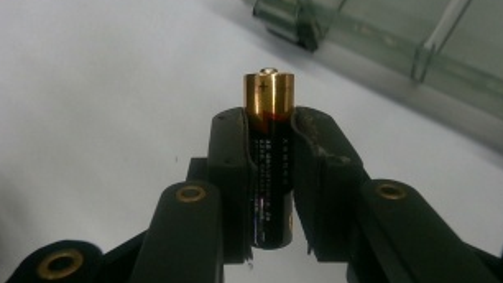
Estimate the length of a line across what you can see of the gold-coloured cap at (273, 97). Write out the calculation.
True size ~ 1.2 cm
Edge pixels: (245, 99), (292, 97)
Size in pixels = sqrt((292 - 245)**2 + (99 - 97)**2) = 47 px
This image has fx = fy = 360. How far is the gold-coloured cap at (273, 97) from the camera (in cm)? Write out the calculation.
Depth = focal length * true size / size in pixels = 360 * 1.2 / 47 = 9.2 cm
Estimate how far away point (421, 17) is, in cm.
15.6
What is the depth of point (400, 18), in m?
0.16
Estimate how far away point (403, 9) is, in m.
0.16
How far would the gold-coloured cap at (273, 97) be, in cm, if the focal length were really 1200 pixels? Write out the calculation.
Depth = focal length * true size / size in pixels = 1200 * 1.2 / 47 = 30.6 cm
